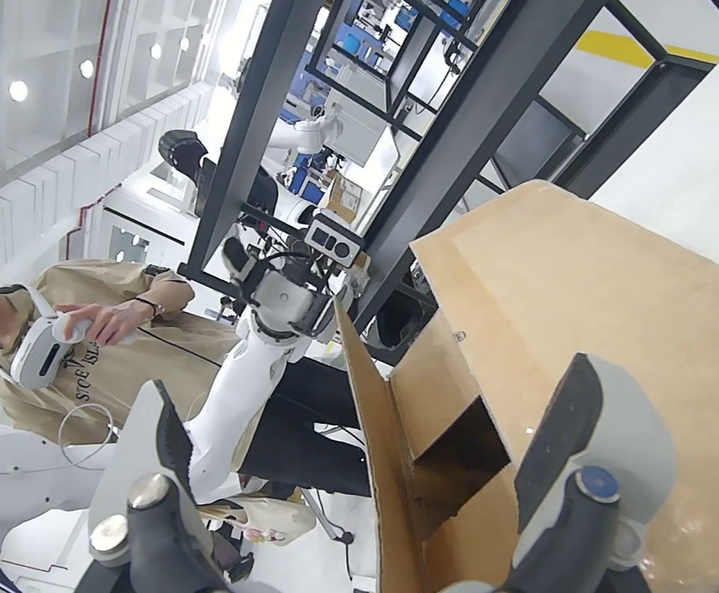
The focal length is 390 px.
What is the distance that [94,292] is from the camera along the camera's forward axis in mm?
892

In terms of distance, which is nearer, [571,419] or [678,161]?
[571,419]

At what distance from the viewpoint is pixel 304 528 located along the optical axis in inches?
61.40

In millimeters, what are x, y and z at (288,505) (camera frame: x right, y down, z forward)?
(-304, 881, 1544)

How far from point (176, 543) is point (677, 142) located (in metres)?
0.541

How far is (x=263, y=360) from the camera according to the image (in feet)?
1.772

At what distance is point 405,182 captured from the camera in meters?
0.919

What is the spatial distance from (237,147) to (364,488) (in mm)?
896

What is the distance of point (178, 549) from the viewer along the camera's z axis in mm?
64

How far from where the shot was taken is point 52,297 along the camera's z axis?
87.0 centimetres

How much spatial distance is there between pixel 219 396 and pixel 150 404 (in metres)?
0.511

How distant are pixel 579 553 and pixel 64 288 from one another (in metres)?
1.074

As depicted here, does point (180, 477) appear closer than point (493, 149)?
Yes

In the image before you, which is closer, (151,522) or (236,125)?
(151,522)

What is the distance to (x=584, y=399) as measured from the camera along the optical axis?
0.263ft

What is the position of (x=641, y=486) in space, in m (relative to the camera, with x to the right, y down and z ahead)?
(0.054, 0.037, 0.067)

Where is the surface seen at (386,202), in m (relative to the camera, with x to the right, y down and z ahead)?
(0.060, -0.207, 0.943)

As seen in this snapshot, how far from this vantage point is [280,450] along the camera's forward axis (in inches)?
36.35

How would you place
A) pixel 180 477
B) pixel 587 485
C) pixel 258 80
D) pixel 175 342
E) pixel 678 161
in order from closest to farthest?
pixel 587 485 → pixel 180 477 → pixel 678 161 → pixel 258 80 → pixel 175 342

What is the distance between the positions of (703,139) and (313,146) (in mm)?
1237

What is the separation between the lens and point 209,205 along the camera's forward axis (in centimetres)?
63.3

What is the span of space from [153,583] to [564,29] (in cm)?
70.2

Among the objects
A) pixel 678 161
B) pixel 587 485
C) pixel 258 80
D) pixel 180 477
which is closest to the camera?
pixel 587 485
